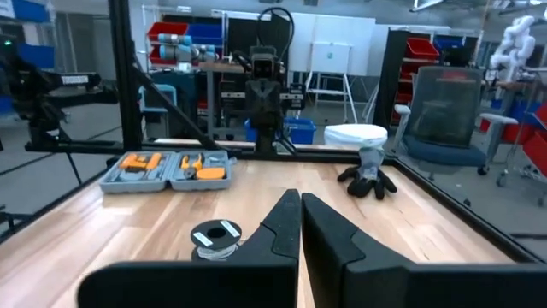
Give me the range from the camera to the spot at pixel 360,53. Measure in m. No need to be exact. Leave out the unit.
4.62

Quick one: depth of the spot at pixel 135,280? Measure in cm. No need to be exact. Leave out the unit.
3

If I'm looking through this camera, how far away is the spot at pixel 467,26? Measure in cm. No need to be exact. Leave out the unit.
453

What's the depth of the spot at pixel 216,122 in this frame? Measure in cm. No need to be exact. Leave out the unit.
272

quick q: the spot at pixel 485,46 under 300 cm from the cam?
Nope

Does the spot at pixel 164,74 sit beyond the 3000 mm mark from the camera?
Nope

